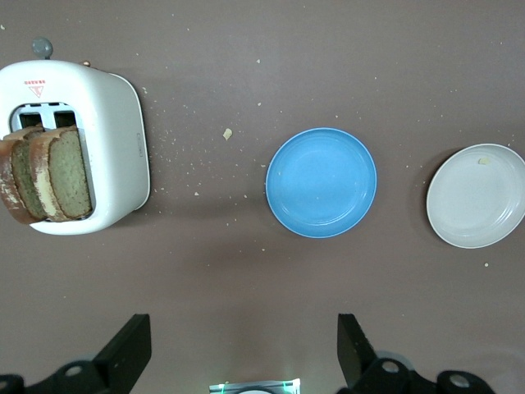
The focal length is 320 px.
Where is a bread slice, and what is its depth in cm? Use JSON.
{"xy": [55, 152], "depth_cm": 35.0}
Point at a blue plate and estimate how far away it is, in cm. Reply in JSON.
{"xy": [321, 176], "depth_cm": 58.2}
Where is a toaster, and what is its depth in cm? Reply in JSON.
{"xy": [53, 93], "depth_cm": 38.4}
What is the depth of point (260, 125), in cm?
56.0
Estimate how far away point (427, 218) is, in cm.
61.2
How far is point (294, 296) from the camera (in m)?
0.638
